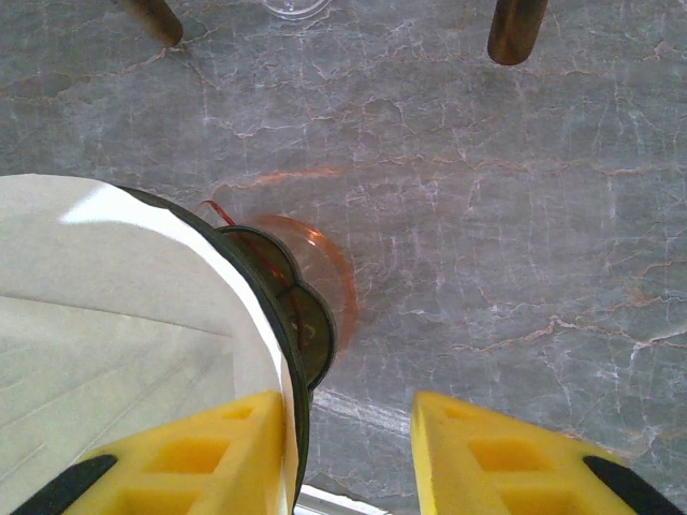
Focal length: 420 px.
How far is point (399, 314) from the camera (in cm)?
25.1
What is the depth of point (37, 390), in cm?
11.8
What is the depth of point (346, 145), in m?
0.252
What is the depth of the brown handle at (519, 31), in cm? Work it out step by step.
True span ≈ 2.1 cm
Edge pixels: (492, 25), (536, 35)
Span in the image = √((536 − 492)² + (35 − 25)²) = 45 px
Distance from the camera = focal length × true span / span in the image = 420 × 2.1 / 45 = 19.6 cm
